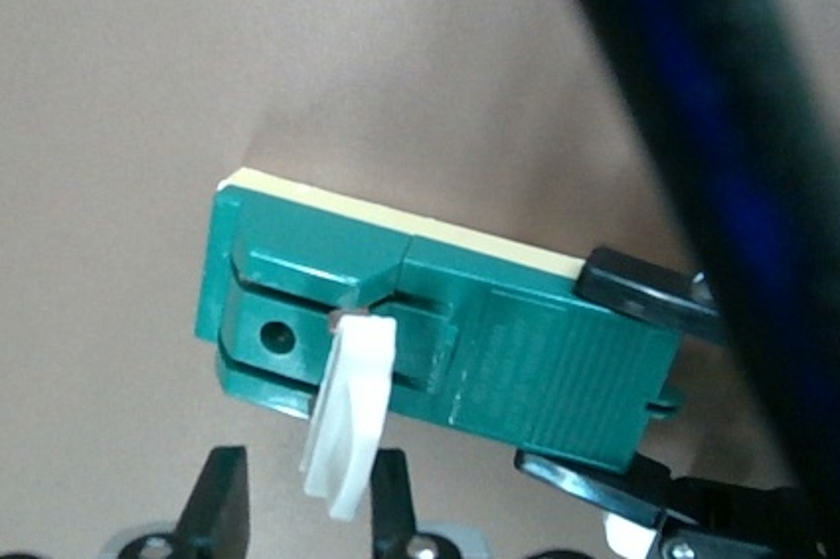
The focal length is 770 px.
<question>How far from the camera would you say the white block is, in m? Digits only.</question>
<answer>0.14</answer>
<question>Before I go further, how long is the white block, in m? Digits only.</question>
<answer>0.04</answer>
